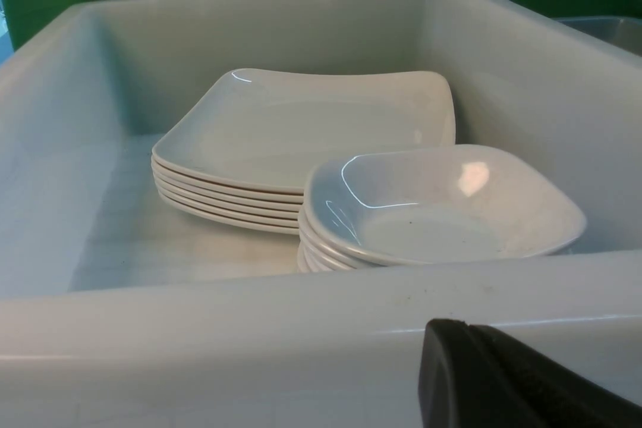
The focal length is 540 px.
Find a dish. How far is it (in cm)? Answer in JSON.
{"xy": [273, 122], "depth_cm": 50.3}
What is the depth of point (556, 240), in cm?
23.9
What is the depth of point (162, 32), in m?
0.559
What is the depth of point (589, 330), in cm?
13.6
